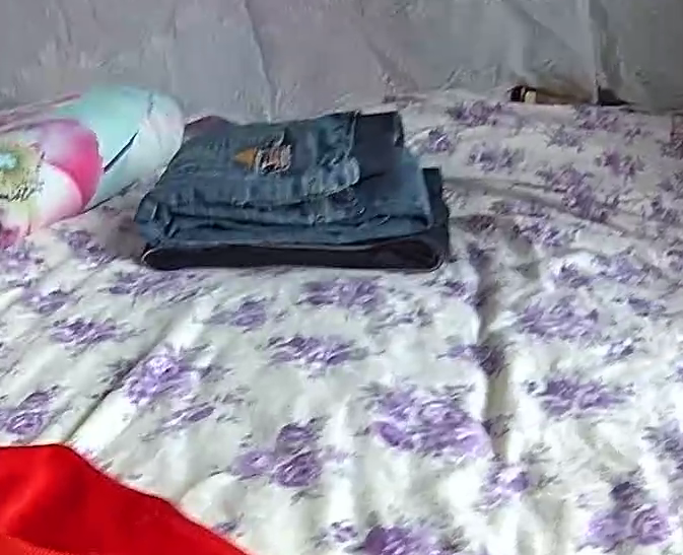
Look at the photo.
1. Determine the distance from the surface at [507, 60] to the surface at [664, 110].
It comes to 225 millimetres.
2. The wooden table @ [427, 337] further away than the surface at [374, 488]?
This image doesn't seem to have a wooden table in it.
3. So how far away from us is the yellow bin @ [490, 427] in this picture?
This photo doesn't show any yellow bin.
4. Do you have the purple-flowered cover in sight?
Yes.
